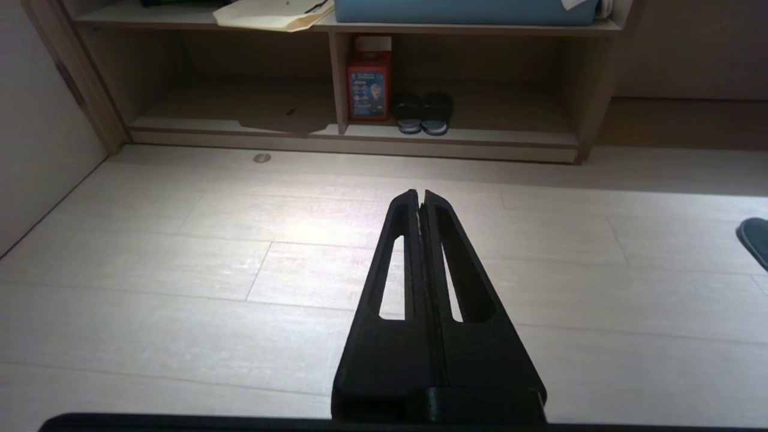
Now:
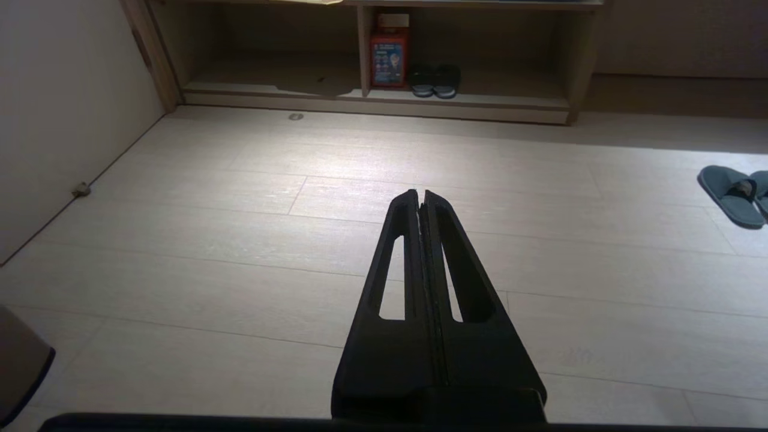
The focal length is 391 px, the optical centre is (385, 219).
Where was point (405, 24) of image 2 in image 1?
[387, 48]
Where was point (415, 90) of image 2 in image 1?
[401, 125]
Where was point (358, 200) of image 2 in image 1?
[333, 276]
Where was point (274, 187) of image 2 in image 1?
[231, 259]
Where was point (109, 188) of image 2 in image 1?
[25, 263]
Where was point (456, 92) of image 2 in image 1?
[447, 127]
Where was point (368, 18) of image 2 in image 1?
[342, 43]
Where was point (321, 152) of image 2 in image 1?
[290, 207]
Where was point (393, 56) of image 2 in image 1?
[374, 87]
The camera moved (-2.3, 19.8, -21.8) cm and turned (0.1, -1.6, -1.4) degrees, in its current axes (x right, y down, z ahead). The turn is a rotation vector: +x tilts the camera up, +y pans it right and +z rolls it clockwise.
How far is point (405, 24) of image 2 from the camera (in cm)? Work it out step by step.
Same point in image 1: (387, 48)
Lens distortion: small
Corrected for the turn = (387, 48) rotated by (-0.1, 1.6, 1.4) degrees = (402, 49)
Shift in y = 49 - 24 = 25 px
Pixels from centre = 49 - 219 = -170 px
Depth = (focal length × move down - pixels from centre × move ahead) / shift = (391 × 19.8 - (-170) × (-21.8)) / 25 = (7741.8 - 3706) / 25 = 4035.8 / 25 = 161.4 cm
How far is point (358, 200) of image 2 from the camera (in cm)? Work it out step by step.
Same point in image 1: (333, 276)
Lens distortion: small
Corrected for the turn = (333, 276) rotated by (-0.1, 1.6, 1.4) degrees = (343, 275)
Shift in y = 275 - 200 = 75 px
Pixels from centre = 275 - 219 = 56 px
Depth = (focal length × move down - pixels from centre × move ahead) / shift = (391 × 19.8 - 56 × (-21.8)) / 75 = (7741.8 - (-1220.8)) / 75 = 8962.6 / 75 = 119.5 cm
